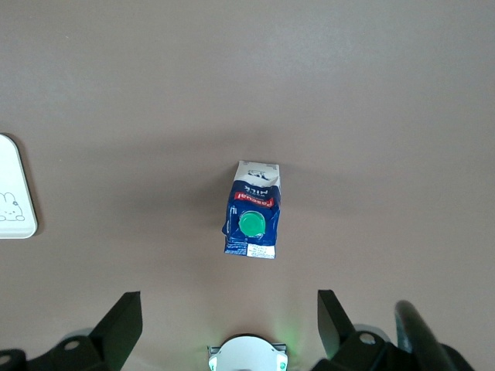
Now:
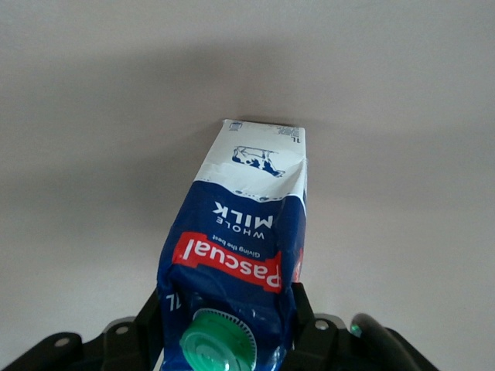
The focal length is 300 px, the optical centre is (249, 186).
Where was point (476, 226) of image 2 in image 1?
[378, 223]
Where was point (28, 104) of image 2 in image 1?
[140, 154]
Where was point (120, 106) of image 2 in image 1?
[186, 155]
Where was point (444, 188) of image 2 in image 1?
[355, 200]
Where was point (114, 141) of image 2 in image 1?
[180, 173]
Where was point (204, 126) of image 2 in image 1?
[228, 166]
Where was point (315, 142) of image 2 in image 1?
[285, 174]
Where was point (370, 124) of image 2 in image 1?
[311, 165]
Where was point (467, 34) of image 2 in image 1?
[349, 125]
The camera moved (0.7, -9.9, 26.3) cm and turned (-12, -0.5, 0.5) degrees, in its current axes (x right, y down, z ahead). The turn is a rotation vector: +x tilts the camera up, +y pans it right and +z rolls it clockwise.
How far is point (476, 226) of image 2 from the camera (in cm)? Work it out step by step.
In image 1: (378, 223)
Lens distortion: small
With the camera's turn undone = (378, 223) rotated by (12, 0.5, -0.5) degrees = (381, 159)
Shift in x = 381 - 476 = -95 px
Pixels from centre = 381 - 249 = 132 px
Depth = (focal length * move right - pixels from centre * move ahead) / shift = (300 * 0.7 - 132 * 26.3) / (-95) = (210 - 3471.6) / (-95) = -3261.6 / (-95) = 34.3 cm
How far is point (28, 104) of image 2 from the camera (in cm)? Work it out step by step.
In image 1: (140, 154)
Lens distortion: small
With the camera's turn undone = (140, 154) rotated by (12, 0.5, -0.5) degrees = (138, 89)
Shift in x = 138 - 28 = 110 px
Pixels from centre = 138 - 249 = -111 px
Depth = (focal length * move right - pixels from centre * move ahead) / shift = (300 * 0.7 - (-111) * 26.3) / 110 = (210 - (-2919.3)) / 110 = 3129.3 / 110 = 28.4 cm
